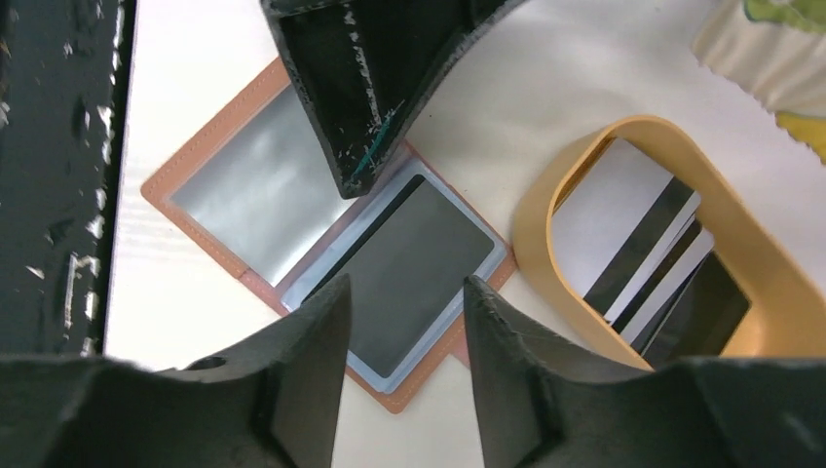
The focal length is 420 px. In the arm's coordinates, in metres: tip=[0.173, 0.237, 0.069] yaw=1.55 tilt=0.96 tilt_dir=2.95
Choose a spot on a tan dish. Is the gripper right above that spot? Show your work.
Tan dish: at (781, 331)
Where the gripper would land: (380, 276)
Error right in the picture ~ 0.242 m
Error up in the picture ~ -0.034 m
Picture right, in the arm's axes = (cos(yaw), sin(yaw)) = (cos(1.55), sin(1.55)) = (0.021, 1.000)
Picture up, in the arm's axes = (-sin(yaw), cos(yaw)) = (-1.000, 0.021)
Move = error right * picture right + error up * picture up = 0.242 * (0.021, 1.000) + (-0.034) * (-1.000, 0.021) = (0.039, 0.241) m
Target = tip + move = (0.173, 0.237) + (0.039, 0.241) = (0.212, 0.478) m
Distance to move = sqrt(0.039**2 + 0.241**2) = 0.244 m
Lined up (within 0.02 m)? 0.244 >= 0.02, so no
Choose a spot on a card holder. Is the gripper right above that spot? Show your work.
Card holder: at (242, 189)
Where the gripper would land: (380, 276)
Error right in the picture ~ -0.065 m
Error up in the picture ~ 0.041 m
Picture right, in the arm's axes = (cos(yaw), sin(yaw)) = (cos(1.55), sin(1.55)) = (0.021, 1.000)
Picture up, in the arm's axes = (-sin(yaw), cos(yaw)) = (-1.000, 0.021)
Move = error right * picture right + error up * picture up = -0.065 * (0.021, 1.000) + 0.041 * (-1.000, 0.021) = (-0.042, -0.064) m
Target = tip + move = (0.173, 0.237) + (-0.042, -0.064) = (0.131, 0.173) m
Distance to move = sqrt((-0.042)**2 + (-0.064)**2) = 0.077 m
Lined up (within 0.02 m)? 0.077 >= 0.02, so no
